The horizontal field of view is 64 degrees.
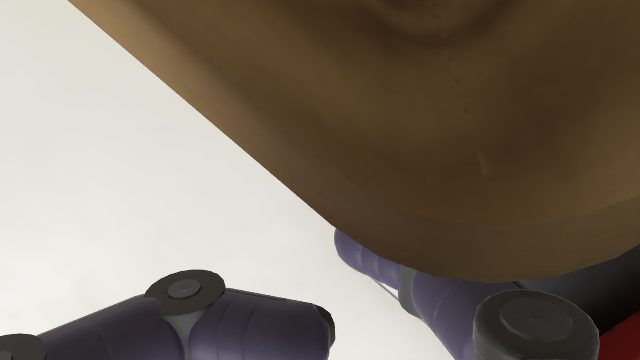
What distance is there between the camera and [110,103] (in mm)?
179

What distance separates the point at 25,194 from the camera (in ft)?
0.647

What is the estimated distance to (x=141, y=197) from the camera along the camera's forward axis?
19.1cm

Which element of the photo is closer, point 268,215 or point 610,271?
point 610,271

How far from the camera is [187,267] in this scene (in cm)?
20.0

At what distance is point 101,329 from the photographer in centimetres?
9.2

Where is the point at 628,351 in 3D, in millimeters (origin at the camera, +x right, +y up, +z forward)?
(75, -42, 126)

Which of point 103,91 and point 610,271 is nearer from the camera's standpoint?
point 610,271

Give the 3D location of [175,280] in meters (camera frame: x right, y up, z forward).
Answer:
(-0.030, -0.021, 0.106)

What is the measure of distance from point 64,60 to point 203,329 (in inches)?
4.85

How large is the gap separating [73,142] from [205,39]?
170 mm

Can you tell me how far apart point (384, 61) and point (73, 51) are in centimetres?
14.7

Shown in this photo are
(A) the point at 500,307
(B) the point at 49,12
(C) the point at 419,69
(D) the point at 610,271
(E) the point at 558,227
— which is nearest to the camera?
(E) the point at 558,227

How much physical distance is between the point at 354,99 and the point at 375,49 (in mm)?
19

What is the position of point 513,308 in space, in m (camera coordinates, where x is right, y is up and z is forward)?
(0.033, -0.022, 0.088)

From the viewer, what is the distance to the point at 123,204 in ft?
0.634

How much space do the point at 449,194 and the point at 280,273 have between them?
16.0cm

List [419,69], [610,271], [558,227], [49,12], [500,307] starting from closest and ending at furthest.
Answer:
1. [558,227]
2. [419,69]
3. [500,307]
4. [610,271]
5. [49,12]

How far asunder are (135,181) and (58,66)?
4.7cm

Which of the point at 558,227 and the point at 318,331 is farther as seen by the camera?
the point at 318,331

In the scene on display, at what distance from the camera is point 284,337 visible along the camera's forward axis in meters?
0.091

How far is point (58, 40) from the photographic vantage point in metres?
0.173

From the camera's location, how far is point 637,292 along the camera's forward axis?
142 mm
